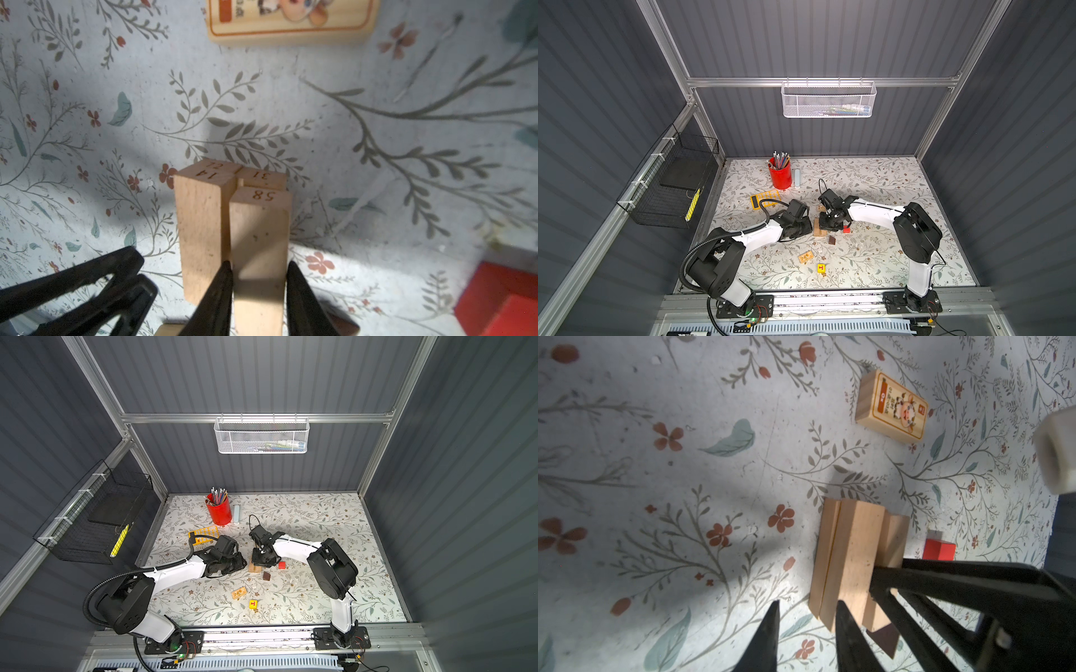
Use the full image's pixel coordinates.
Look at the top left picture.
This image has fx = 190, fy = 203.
Q: Based on the wrist camera image, which vertical direction must the end effector shift to point directly at the top plank at (259, 232)?
A: Up
